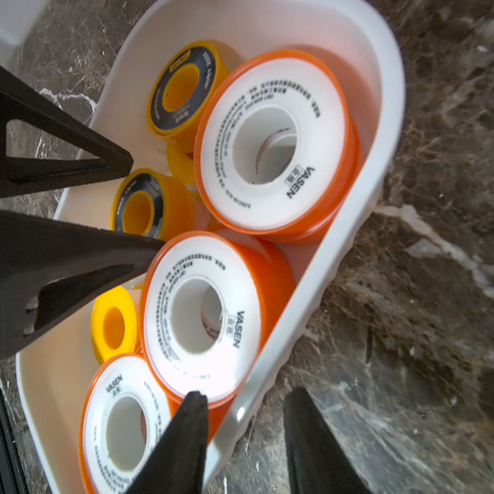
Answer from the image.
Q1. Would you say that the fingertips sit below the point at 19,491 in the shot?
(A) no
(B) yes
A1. (A)

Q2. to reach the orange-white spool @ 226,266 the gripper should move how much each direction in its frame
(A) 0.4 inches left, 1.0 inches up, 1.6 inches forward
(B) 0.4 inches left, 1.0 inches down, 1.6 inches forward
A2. (A)

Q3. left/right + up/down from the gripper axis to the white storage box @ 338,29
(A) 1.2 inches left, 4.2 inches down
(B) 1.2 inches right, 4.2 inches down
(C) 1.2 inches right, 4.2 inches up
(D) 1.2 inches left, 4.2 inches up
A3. (C)

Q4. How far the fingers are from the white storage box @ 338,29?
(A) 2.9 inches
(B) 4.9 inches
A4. (B)

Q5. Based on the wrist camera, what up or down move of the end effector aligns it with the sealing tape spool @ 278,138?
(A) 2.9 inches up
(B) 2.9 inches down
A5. (A)

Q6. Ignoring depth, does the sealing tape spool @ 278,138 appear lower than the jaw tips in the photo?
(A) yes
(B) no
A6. (B)

